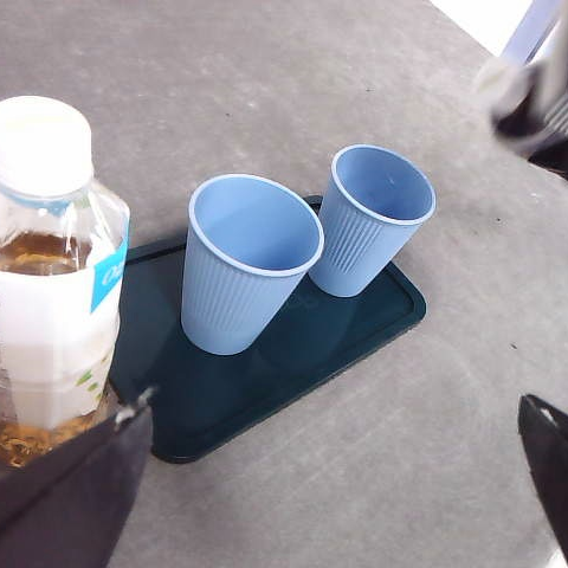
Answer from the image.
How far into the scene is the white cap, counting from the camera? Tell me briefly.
0.170 meters or so.
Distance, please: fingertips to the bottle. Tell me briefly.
Close to 0.130 meters.
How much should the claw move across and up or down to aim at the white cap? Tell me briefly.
Just 0.095 meters to the left and 0.056 meters up.
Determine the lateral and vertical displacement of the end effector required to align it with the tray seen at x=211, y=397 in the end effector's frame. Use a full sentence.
It's 0.086 meters to the left and 0.128 meters down in the gripper's frame.
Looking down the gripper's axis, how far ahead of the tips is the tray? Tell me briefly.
Still 0.210 meters.
